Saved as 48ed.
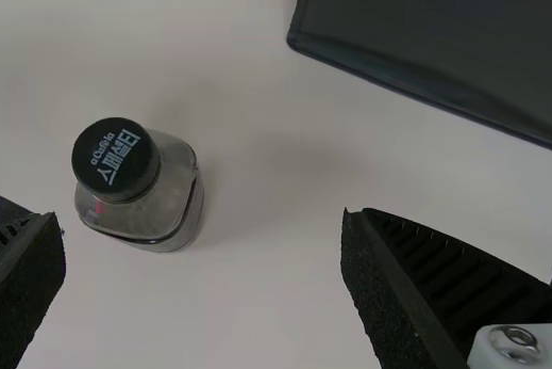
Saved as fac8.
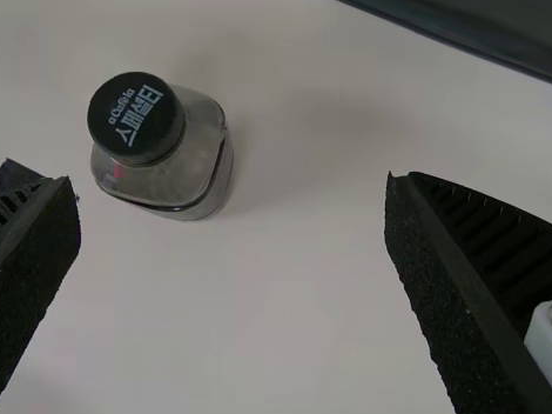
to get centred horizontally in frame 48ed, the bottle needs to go right.
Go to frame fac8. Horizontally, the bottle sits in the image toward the left.
